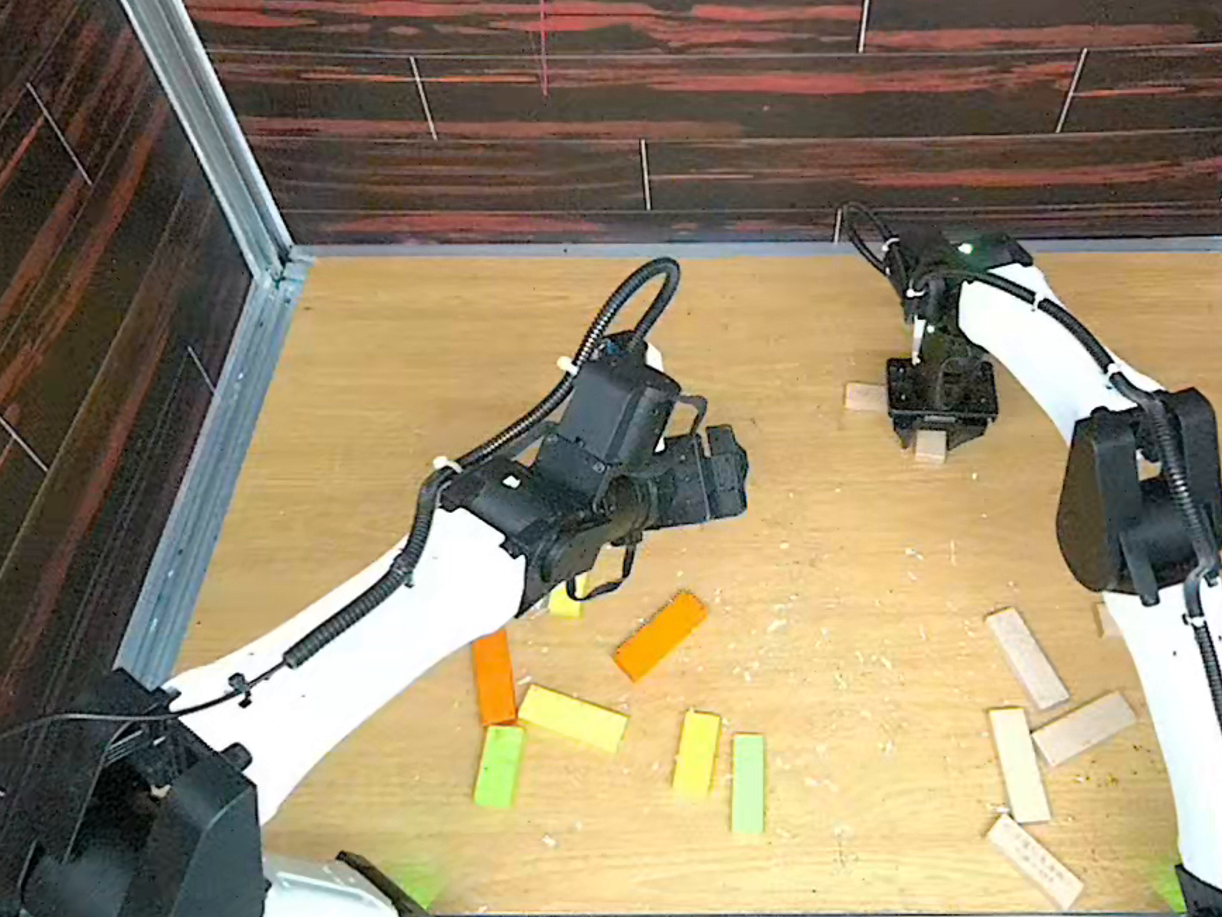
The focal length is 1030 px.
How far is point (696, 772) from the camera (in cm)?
83.7
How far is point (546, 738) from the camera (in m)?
0.864
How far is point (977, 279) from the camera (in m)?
0.788
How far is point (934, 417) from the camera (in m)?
0.958
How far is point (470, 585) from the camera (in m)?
0.571
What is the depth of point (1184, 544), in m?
0.676
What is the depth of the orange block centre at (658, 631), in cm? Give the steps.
Physical size ≈ 9.1 cm
Endpoints: (619, 665), (698, 597)
Size in the image = √((698 - 619)² + (665 - 597)²) = 104 px
Depth = focal length · physical size / size in the image = 1030 · 9.1 / 104 = 90.1 cm
